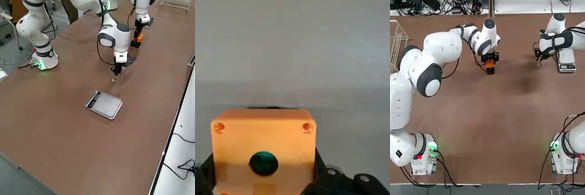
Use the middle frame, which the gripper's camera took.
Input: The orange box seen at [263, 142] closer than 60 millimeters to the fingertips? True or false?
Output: True.
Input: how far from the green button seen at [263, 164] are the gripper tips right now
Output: 0.035 meters.
